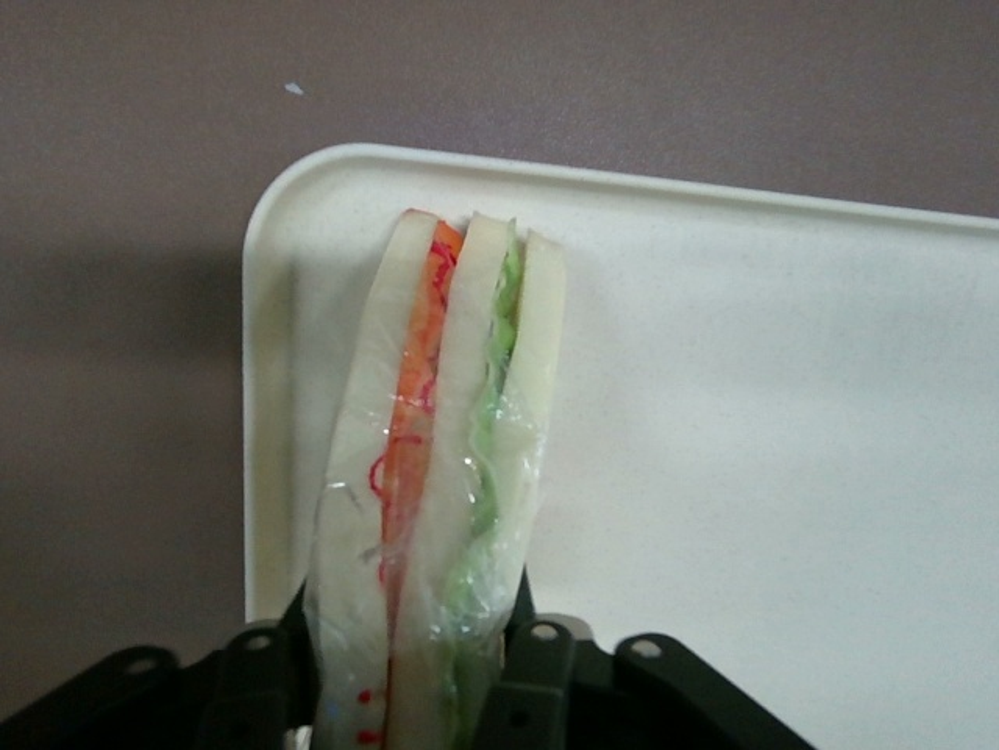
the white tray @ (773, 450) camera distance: 7.9 inches.
